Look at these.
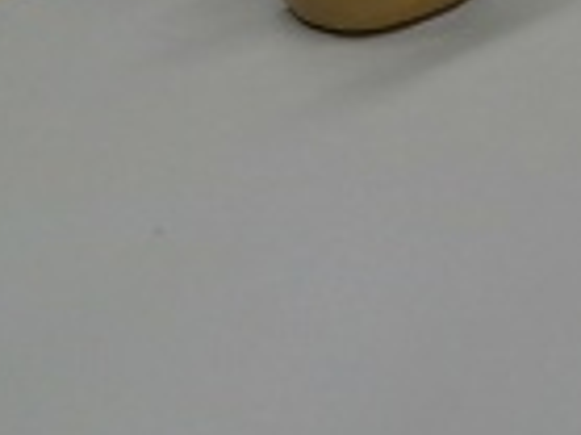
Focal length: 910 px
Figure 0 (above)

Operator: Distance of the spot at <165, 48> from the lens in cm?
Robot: approximately 36.1 centimetres
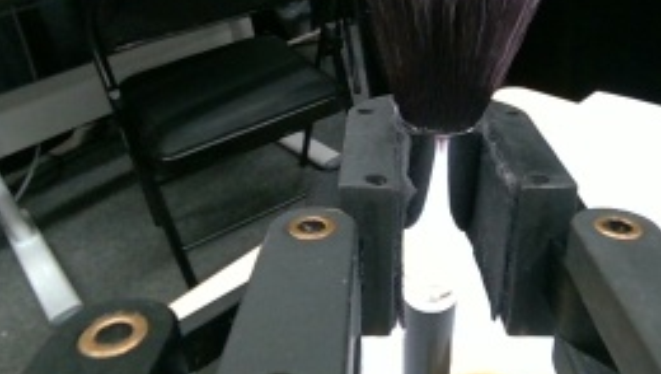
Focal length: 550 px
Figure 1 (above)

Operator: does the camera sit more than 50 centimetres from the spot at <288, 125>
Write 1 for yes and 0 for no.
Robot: 1
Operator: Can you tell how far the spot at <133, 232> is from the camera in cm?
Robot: approximately 154.9 centimetres
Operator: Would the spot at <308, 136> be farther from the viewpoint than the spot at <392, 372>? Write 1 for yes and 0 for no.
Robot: 1
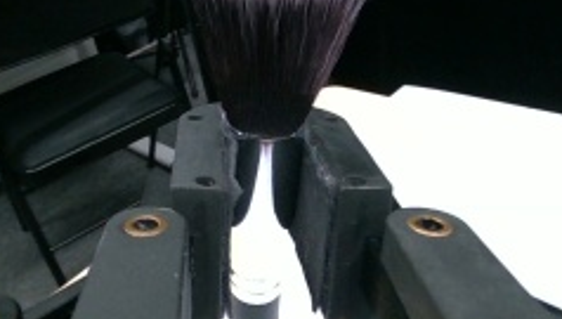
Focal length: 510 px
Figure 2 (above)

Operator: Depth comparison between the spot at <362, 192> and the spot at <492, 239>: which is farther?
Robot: the spot at <492, 239>
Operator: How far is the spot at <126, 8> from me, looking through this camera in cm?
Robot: approximately 100.3 centimetres
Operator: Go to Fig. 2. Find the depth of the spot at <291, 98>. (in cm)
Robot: approximately 8.7 centimetres
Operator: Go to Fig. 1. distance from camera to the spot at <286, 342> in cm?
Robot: approximately 5.7 centimetres
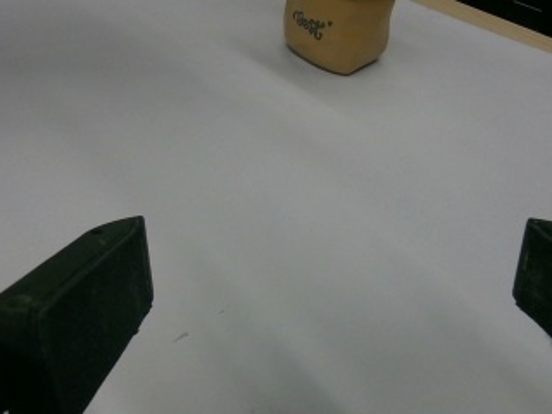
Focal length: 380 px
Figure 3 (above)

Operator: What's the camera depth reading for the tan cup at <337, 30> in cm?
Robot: approximately 26.2 centimetres
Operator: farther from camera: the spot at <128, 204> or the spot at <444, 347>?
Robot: the spot at <128, 204>
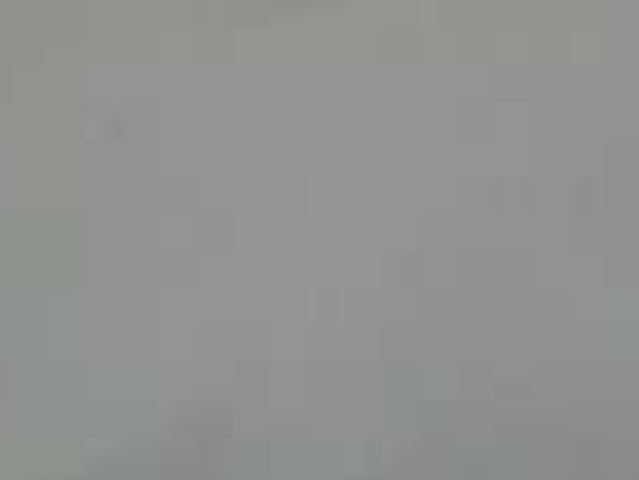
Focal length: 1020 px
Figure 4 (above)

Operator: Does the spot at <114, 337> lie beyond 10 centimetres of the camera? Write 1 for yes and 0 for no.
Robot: 1
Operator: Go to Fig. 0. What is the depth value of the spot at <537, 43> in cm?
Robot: approximately 32.8 centimetres
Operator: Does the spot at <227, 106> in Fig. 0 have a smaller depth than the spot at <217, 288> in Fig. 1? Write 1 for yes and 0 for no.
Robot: 1
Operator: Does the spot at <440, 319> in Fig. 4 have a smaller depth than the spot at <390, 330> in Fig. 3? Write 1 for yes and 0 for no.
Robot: 0
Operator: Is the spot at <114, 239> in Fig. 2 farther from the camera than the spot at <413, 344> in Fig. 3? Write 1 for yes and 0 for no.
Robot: 0
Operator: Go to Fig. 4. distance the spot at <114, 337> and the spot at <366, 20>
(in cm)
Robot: approximately 12.8 centimetres
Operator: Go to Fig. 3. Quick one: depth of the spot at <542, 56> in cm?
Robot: approximately 31.6 centimetres
